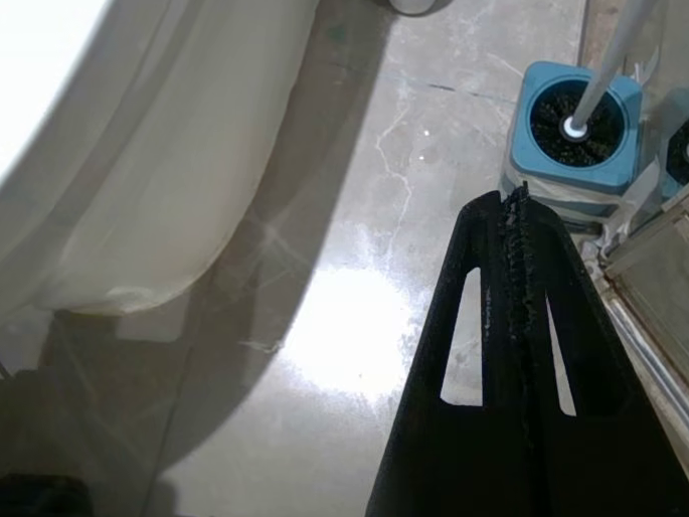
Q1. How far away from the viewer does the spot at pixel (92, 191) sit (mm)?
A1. Estimated at 375 millimetres.

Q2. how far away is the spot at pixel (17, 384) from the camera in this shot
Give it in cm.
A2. 69.4 centimetres or so.

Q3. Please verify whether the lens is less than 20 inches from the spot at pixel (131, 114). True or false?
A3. True

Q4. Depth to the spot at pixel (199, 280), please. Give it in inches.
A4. 27.3 inches, roughly.

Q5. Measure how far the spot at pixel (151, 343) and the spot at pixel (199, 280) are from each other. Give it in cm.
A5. Looks like 7.8 centimetres.

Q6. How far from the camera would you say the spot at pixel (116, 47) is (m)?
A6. Roughly 0.320 metres.

